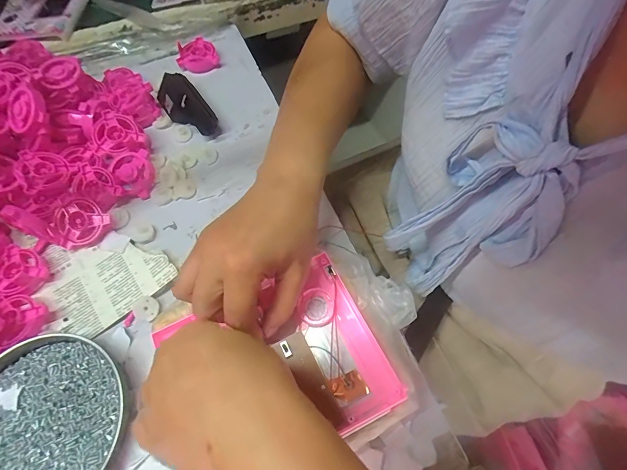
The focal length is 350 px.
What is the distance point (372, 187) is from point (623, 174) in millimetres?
321

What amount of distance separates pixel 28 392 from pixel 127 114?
29.8 cm

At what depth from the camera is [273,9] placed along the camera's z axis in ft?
1.78

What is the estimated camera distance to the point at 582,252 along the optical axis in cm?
20.2

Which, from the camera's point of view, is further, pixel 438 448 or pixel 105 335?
pixel 105 335

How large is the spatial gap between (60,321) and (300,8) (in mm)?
542

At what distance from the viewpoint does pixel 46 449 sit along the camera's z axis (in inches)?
10.68

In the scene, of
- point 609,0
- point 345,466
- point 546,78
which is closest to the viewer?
point 345,466

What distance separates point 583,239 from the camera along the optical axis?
0.20 meters

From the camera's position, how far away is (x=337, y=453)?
14.9cm

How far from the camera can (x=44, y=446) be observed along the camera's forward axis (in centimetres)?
27.2

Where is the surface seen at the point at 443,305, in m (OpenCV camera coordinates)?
(0.134, 0.073, 0.371)

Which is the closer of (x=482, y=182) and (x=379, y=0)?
(x=482, y=182)

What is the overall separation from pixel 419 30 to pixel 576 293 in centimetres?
21.4

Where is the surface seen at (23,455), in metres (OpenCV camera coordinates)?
(-0.230, 0.175, 0.268)

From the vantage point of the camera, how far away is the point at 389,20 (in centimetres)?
29.0

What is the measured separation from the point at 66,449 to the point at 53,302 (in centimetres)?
13.3

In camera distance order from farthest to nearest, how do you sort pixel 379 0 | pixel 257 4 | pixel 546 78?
pixel 257 4, pixel 379 0, pixel 546 78

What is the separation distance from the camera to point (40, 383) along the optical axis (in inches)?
11.26

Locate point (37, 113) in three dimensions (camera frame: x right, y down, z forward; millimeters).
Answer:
(-279, -123, 342)

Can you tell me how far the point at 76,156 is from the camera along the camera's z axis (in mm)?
387

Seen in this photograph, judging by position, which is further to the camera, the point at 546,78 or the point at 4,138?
the point at 4,138

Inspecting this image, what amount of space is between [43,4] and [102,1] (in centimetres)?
7.9
